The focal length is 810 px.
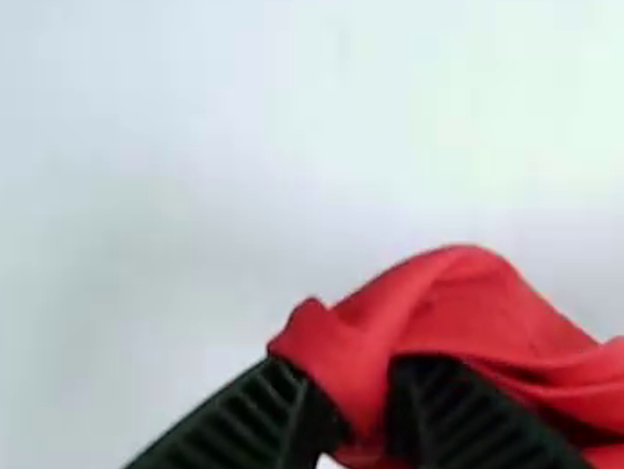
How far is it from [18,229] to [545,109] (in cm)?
29.0

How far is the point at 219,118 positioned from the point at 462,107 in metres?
0.136

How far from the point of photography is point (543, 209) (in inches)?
15.17

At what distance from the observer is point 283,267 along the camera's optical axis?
411mm

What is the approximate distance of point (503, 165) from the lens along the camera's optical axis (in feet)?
1.319

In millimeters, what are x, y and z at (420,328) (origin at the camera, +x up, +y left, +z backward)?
(-16, -18, -134)

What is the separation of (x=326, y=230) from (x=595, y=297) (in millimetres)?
136

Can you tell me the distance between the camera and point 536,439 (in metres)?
0.102

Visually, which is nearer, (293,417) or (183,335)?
(293,417)

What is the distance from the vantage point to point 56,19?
0.534 meters

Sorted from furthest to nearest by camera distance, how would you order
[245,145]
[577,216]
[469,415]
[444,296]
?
[245,145] > [577,216] > [444,296] > [469,415]

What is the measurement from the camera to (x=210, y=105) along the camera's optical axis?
0.470 metres

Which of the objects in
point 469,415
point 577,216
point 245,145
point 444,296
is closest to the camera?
point 469,415

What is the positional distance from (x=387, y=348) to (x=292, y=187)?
0.305 m

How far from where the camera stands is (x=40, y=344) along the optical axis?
1.412 ft

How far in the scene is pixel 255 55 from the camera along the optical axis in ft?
1.568

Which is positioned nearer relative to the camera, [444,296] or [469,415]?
[469,415]

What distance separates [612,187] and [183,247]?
21.9 cm

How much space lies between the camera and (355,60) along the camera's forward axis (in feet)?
1.500

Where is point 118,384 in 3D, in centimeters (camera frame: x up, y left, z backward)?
(-7.2, 9.2, -40.8)

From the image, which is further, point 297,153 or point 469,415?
point 297,153

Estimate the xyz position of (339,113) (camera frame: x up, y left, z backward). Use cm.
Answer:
(6.6, -1.5, -44.4)

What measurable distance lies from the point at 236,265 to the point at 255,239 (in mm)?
16
